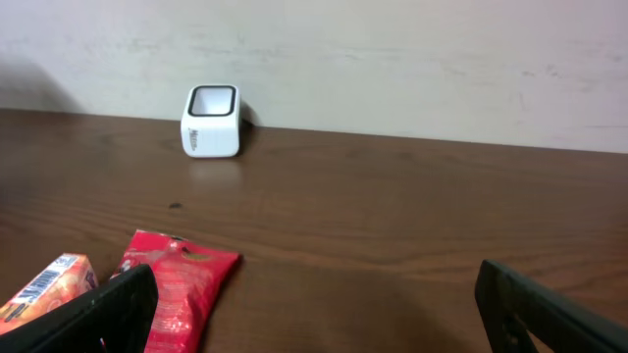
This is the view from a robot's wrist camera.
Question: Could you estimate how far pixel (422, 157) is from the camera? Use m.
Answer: It's roughly 0.523 metres from the lens.

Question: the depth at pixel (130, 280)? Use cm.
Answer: Roughly 8.2 centimetres from the viewpoint.

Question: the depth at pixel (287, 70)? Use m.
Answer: About 0.562 metres from the camera.

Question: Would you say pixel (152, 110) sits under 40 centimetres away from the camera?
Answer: No

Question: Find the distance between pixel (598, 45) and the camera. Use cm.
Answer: It's 49.0 centimetres away.

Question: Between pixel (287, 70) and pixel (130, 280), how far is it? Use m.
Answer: 0.526 metres or so.

